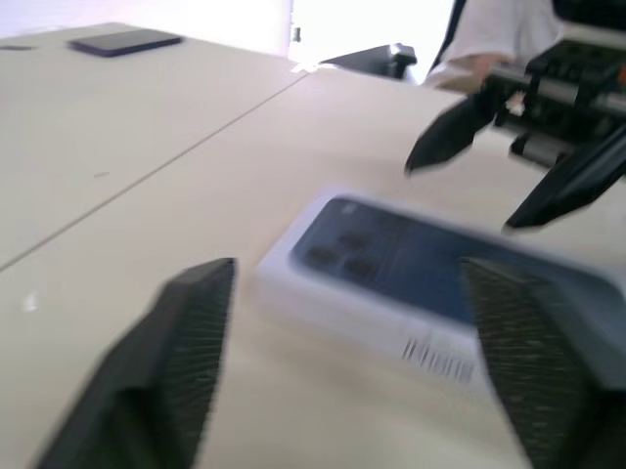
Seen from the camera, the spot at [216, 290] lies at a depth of 8.9 centimeters.
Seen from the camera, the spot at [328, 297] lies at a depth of 16.8 centimeters.
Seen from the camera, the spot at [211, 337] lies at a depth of 8.2 centimeters.
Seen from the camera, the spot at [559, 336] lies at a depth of 6.4 centimeters.
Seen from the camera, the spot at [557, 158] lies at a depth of 19.5 centimeters.
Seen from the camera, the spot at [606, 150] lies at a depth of 16.9 centimeters.
